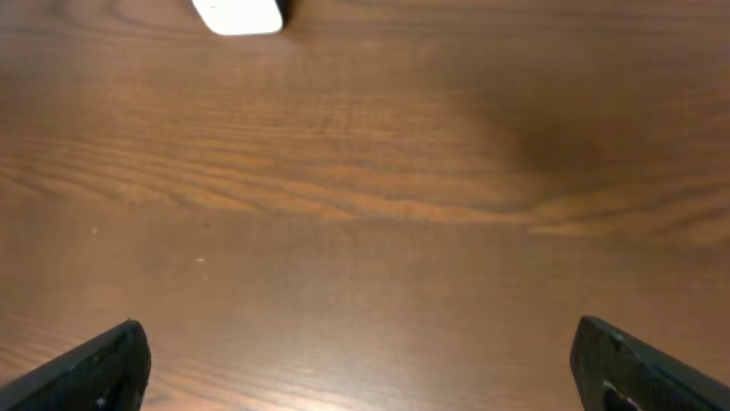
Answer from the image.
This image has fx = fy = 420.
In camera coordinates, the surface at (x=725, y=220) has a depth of 33.6 centimetres.
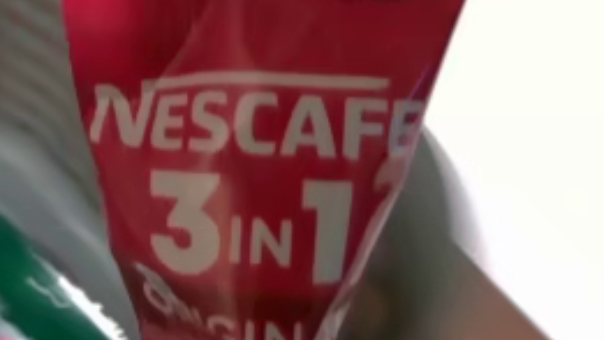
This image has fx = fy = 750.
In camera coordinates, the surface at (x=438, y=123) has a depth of 61.1 centimetres.
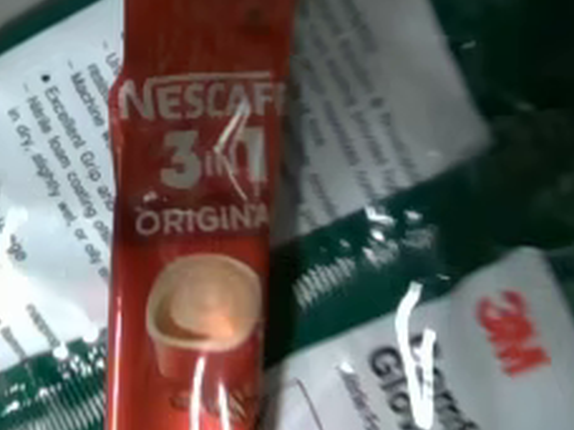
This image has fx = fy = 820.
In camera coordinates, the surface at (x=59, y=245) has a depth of 13.8 centimetres.
